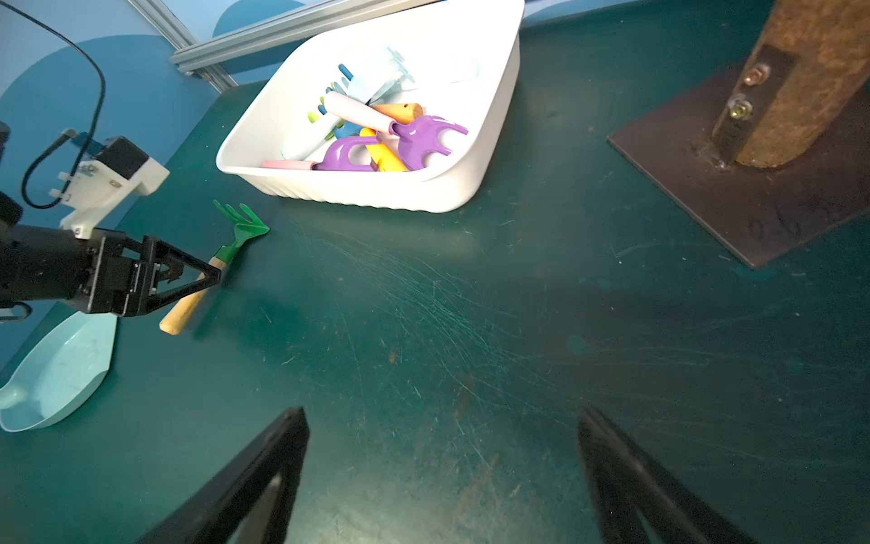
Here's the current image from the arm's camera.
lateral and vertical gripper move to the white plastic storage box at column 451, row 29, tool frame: 1.8 cm right; 15.8 cm up.
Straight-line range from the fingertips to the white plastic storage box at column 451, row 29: 42.4 cm.
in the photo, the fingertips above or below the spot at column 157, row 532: Above.
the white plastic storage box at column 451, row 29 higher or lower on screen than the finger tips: Higher.
